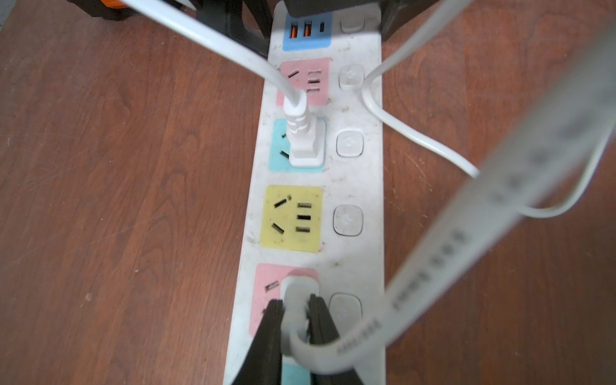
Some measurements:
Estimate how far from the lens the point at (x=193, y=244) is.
0.160 m.
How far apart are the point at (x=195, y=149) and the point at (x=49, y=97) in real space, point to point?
Estimated: 0.210 m.
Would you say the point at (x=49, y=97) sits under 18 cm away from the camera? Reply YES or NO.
NO
